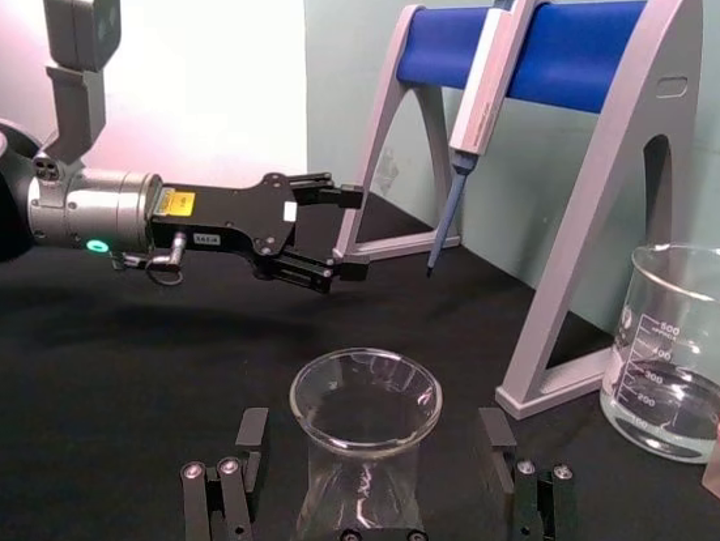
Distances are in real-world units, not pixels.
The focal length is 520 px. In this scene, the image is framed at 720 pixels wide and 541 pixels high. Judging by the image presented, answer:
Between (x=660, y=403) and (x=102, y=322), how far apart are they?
439mm

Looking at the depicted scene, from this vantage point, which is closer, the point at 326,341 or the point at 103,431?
the point at 103,431

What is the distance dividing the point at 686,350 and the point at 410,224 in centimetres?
44.5

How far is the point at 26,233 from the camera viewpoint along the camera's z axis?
338mm

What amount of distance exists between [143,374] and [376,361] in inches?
11.09

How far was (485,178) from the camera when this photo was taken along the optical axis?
0.596 m

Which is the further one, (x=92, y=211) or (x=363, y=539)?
(x=92, y=211)

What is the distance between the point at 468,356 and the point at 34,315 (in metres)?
0.391

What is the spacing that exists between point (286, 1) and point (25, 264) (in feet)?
2.248

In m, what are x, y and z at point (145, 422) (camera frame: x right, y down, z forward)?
(-0.144, 0.102, 0.344)

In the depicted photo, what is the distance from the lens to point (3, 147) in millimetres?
319

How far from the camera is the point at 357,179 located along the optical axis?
1.843ft

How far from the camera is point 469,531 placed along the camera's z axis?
281 millimetres

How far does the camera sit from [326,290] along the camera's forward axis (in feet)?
1.115

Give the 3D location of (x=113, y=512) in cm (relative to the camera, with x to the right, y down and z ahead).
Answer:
(-13.5, 13.3, 28.0)

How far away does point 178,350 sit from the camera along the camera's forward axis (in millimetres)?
418

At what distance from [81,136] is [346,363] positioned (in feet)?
0.746

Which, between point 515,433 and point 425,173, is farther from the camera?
point 425,173

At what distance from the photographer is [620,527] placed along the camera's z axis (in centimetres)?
28.6

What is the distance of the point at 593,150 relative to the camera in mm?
315

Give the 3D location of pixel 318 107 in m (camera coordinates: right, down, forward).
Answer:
(-0.082, -0.318, 0.997)

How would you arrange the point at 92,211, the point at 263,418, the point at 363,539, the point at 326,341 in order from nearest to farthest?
the point at 363,539 < the point at 263,418 < the point at 92,211 < the point at 326,341

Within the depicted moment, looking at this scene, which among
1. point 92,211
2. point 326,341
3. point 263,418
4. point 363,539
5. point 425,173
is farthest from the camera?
point 425,173
